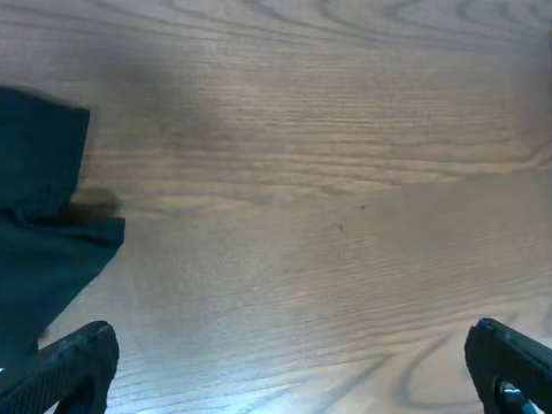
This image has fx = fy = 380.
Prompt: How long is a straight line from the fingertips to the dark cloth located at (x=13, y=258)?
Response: about 10.0 in

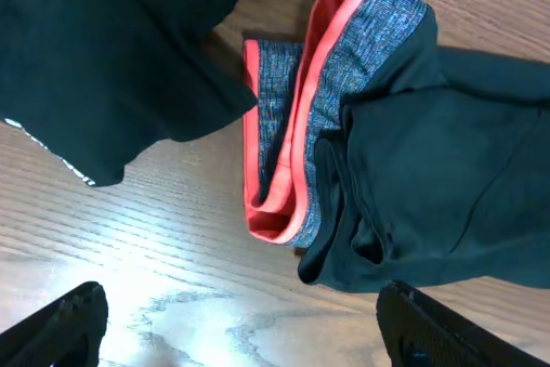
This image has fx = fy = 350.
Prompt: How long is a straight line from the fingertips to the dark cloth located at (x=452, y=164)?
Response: about 10.7 in

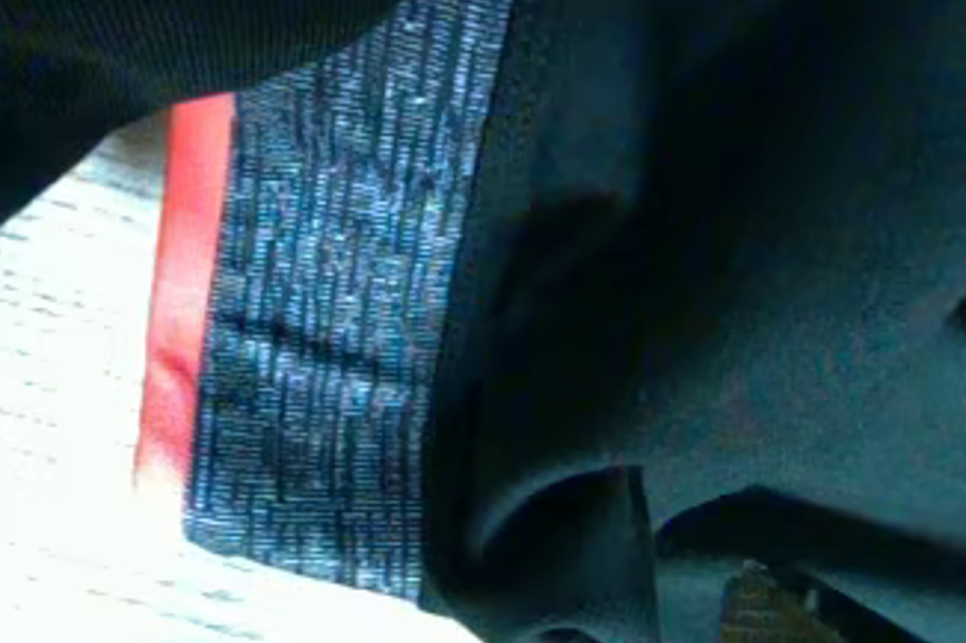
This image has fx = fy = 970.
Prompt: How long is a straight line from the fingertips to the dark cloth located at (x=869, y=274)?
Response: about 3.4 in

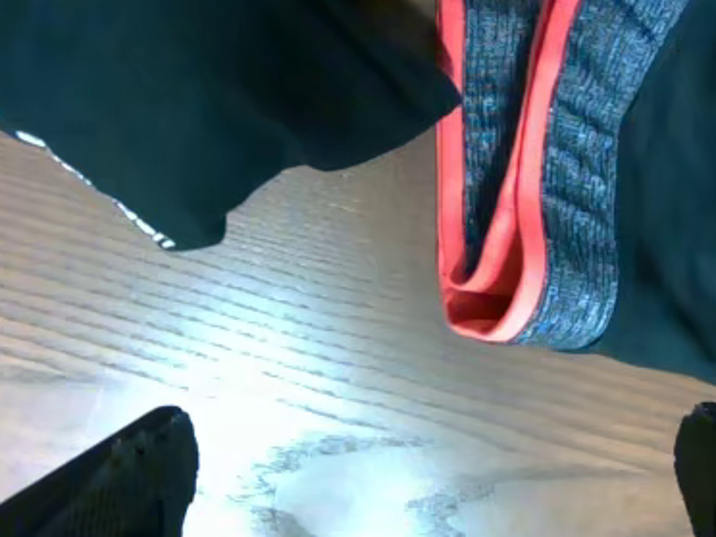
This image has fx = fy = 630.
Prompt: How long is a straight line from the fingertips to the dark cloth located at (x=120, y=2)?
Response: about 6.7 in

